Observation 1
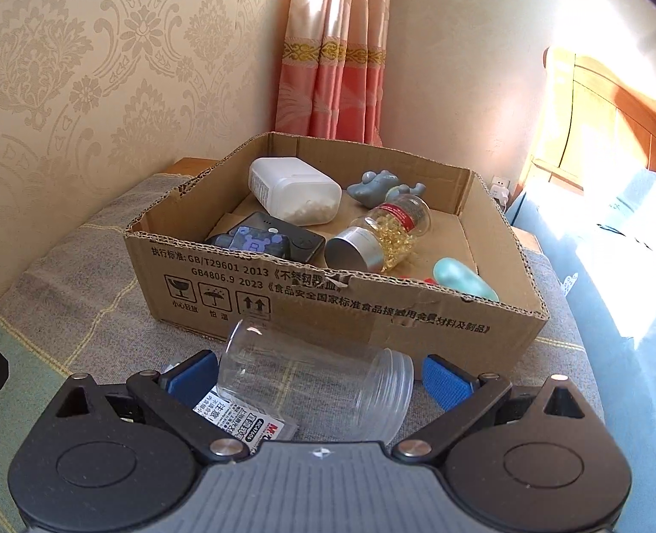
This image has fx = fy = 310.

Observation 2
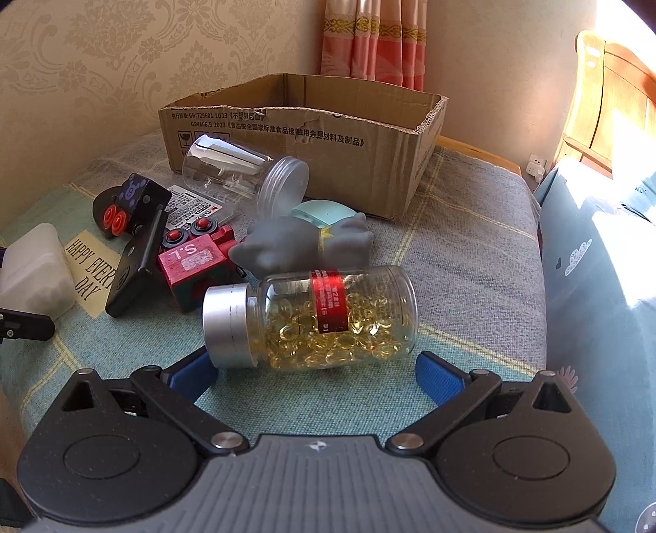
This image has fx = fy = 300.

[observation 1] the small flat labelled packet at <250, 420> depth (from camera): 152 mm
